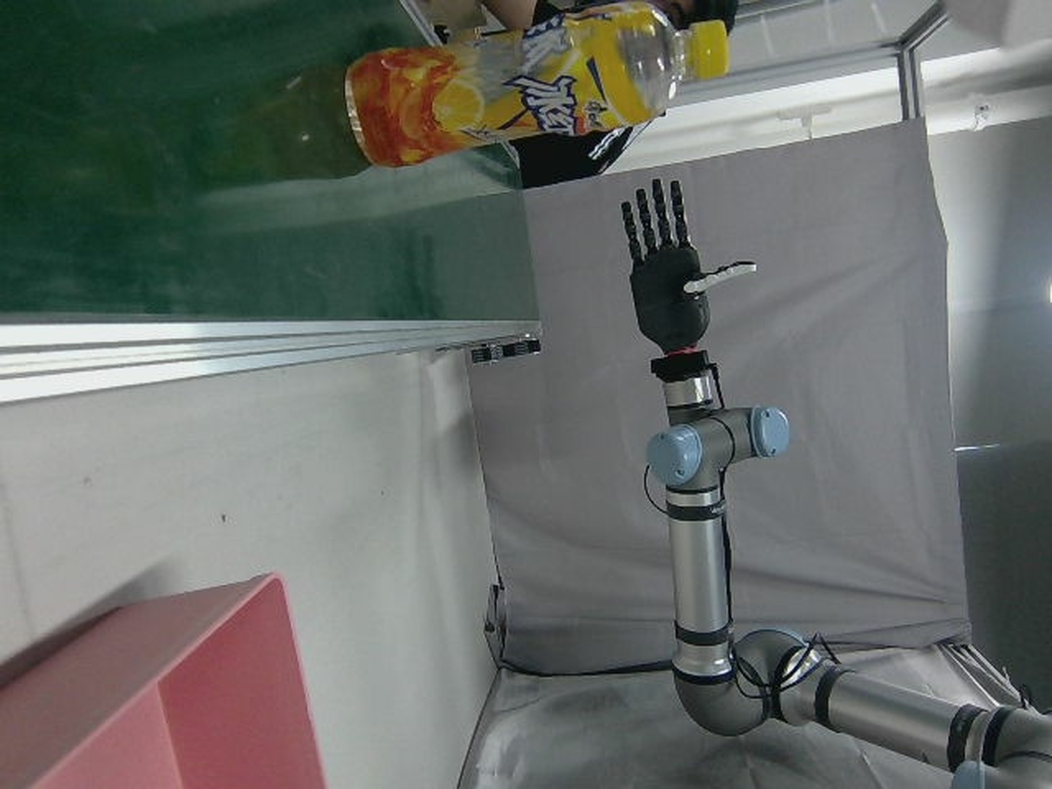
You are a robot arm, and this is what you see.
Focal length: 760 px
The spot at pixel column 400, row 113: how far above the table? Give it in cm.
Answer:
2.9 cm
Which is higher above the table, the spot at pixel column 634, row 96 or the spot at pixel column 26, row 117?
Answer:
the spot at pixel column 634, row 96
